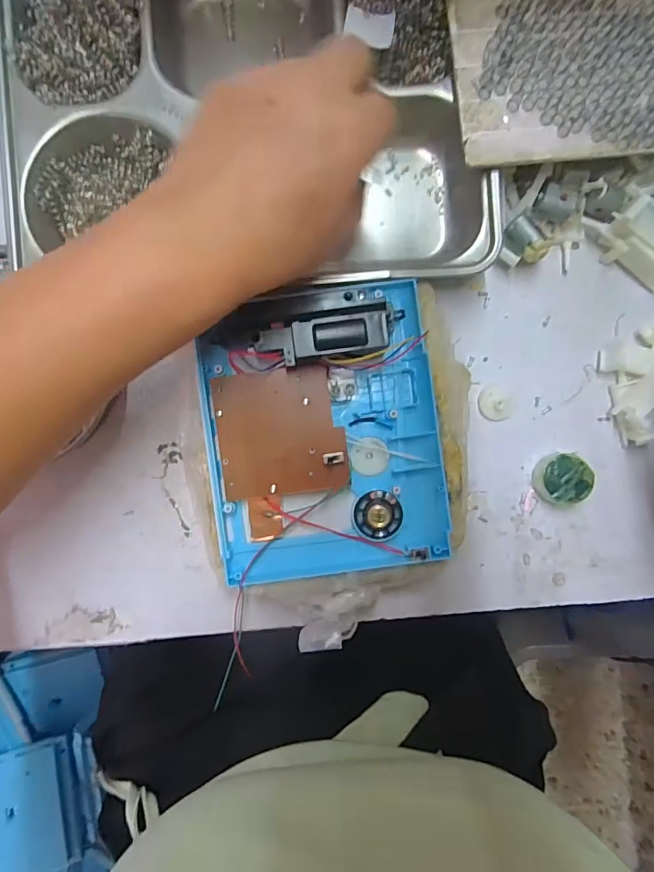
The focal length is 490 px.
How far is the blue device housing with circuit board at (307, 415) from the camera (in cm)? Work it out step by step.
Edge pixels: (307, 289), (343, 575)
Real size ≈ 16.2 cm
Apparent size = √((343 - 307)² + (575 - 289)²) = 288 px
Distance = focal length × real size / apparent size = 490 × 16.2 / 288 = 27.6 cm
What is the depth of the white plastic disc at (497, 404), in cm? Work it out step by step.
Edge pixels: (494, 387), (494, 422)
Real size ≈ 2.3 cm
Apparent size = 422 - 387 = 35 px
Distance = focal length × real size / apparent size = 490 × 2.3 / 35 = 32.2 cm
